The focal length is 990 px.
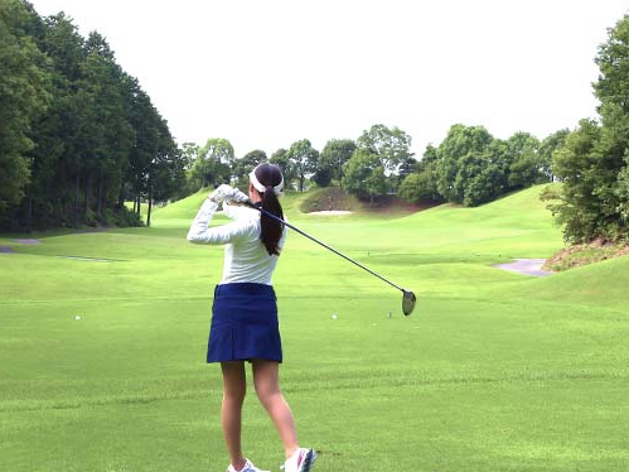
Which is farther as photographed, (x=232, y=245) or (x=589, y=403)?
(x=589, y=403)

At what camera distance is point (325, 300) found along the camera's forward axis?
30210mm

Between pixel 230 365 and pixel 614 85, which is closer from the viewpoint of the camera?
pixel 230 365

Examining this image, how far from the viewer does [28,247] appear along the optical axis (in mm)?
73236

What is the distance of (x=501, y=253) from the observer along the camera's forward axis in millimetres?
73941

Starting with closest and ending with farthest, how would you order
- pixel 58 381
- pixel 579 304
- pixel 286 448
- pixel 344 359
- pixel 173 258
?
pixel 286 448 → pixel 58 381 → pixel 344 359 → pixel 579 304 → pixel 173 258

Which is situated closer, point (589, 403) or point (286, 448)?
point (286, 448)

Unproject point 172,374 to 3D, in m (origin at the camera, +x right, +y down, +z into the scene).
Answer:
(-2.22, 2.15, 15.24)

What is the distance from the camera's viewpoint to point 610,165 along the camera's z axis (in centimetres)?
5493

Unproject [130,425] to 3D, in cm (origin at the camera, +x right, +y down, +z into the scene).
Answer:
(-197, 203, 1049)

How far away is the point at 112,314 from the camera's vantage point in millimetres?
25339

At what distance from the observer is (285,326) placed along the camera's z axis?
22.8 metres

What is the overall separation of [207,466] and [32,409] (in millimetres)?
4223

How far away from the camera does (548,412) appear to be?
38.8ft

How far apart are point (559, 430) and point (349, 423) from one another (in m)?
2.18

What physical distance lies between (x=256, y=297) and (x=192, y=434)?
299 cm

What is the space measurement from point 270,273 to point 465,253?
6660 centimetres

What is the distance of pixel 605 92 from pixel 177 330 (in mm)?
52165

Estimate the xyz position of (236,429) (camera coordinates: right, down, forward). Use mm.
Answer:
(-613, 1509, 7692)

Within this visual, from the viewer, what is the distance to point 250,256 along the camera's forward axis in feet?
24.9

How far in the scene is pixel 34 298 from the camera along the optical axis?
33592 mm

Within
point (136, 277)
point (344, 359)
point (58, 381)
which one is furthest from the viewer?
point (136, 277)

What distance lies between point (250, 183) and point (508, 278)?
133 ft
